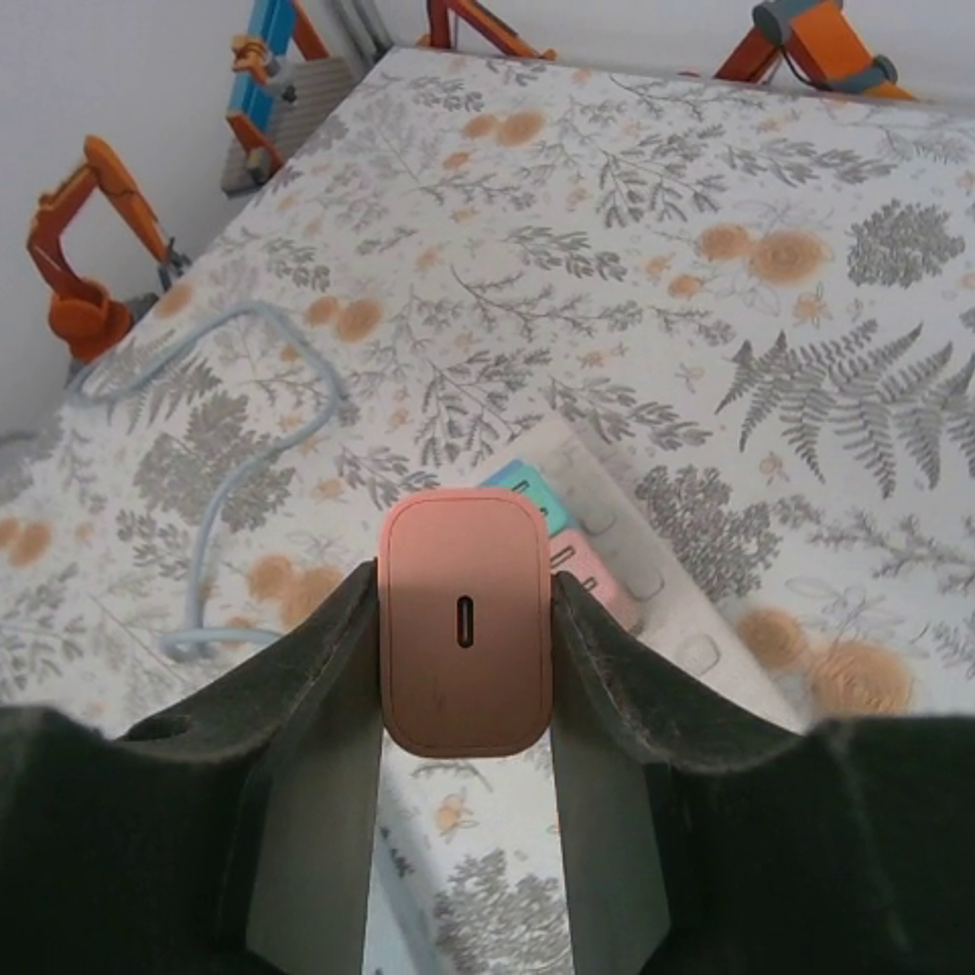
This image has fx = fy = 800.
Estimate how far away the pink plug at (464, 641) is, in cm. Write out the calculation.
Real size: about 4.4 cm
Endpoints: (462, 488), (466, 758)
Size in the image = sqrt((466 - 462)^2 + (758 - 488)^2) = 270 px
Depth = focal length * real size / size in the image = 800 * 4.4 / 270 = 13.0 cm
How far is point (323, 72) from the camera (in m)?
0.819
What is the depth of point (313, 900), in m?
0.083
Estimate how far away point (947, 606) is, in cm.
33.8
